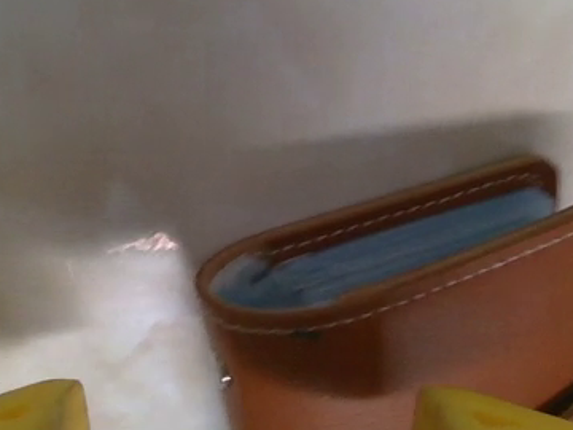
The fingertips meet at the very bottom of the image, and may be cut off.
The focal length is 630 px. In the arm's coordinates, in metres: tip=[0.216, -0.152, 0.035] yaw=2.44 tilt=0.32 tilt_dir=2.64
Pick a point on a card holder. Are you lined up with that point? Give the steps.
Card holder: at (416, 355)
Spot straight below the gripper: (241, 391)
Offset right in the picture: about 0.028 m
Offset up in the picture: about 0.004 m
Picture right, in the arm's axes = (cos(yaw), sin(yaw)) = (cos(2.44), sin(2.44)) = (-0.764, 0.645)
Picture up, in the arm's axes = (-sin(yaw), cos(yaw)) = (-0.645, -0.764)
Move = offset right * picture right + offset up * picture up = 0.028 * (-0.764, 0.645) + 0.004 * (-0.645, -0.764) = (-0.024, 0.015) m
Goal = tip + move = (0.216, -0.152) + (-0.024, 0.015) = (0.192, -0.137) m
Length of the move = sqrt((-0.024)^2 + 0.015^2) = 0.028 m
Lined up (within 0.02 m)? 0.028 >= 0.02, so no
